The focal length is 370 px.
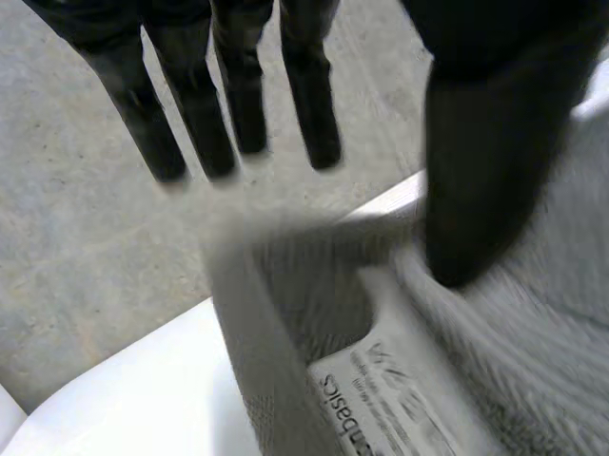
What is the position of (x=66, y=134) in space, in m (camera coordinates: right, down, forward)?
(-0.265, -0.107, 0.410)

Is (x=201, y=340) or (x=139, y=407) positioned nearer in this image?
(x=139, y=407)

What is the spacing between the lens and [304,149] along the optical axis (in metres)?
0.494

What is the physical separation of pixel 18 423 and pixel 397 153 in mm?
555

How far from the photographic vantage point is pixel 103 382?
38.1 centimetres

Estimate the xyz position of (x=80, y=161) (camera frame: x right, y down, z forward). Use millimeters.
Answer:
(-253, -78, 417)

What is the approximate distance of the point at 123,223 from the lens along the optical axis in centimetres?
43.7

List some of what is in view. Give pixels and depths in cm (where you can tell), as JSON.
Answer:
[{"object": "label", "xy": [381, 413]}, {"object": "floor", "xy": [77, 247], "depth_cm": 42.5}]

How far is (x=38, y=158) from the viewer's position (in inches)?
15.90

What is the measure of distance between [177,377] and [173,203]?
217 millimetres

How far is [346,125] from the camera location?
0.509 metres

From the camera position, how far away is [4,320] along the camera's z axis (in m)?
0.411

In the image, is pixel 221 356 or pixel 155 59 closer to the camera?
pixel 221 356

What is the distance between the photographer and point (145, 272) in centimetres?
45.0

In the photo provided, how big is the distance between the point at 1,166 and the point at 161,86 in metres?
0.189

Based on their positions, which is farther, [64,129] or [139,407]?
[64,129]

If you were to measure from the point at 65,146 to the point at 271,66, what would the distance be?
0.258 meters

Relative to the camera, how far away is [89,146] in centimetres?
41.8
